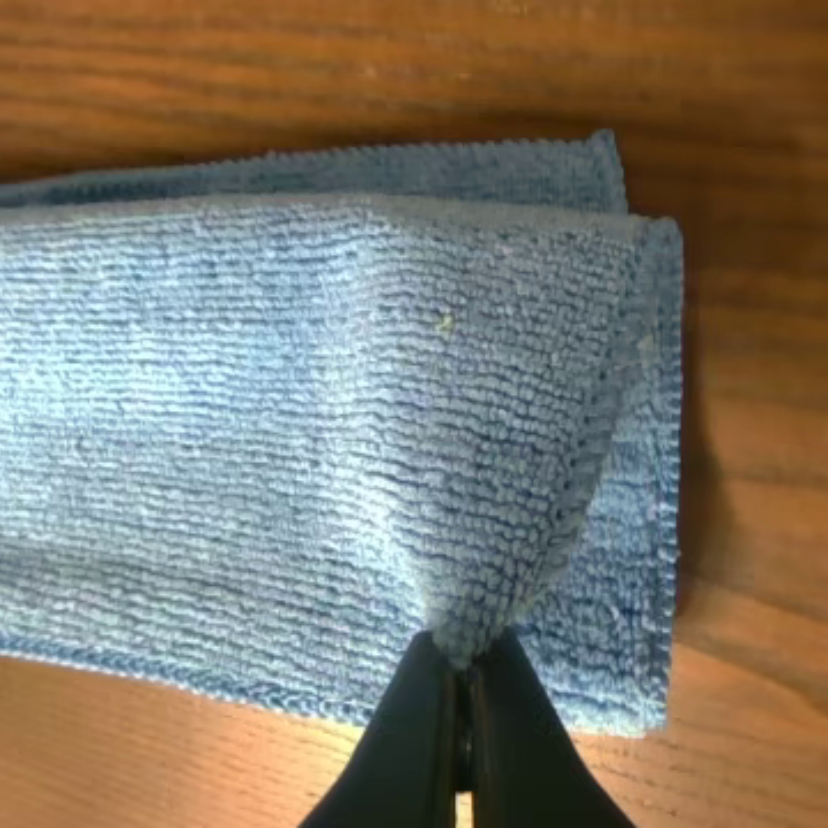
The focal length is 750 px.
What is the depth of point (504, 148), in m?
0.133
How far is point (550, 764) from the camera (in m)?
0.061
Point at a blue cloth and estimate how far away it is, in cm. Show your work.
Location: (187, 426)
Opposite edges: (202, 166), (202, 691)
Apparent size = 691 − 166 = 525 px
Physical size ≈ 10.7 cm
Depth = focal length × physical size / apparent size = 750 × 10.7 / 525 = 15.3 cm
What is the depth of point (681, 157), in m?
0.129
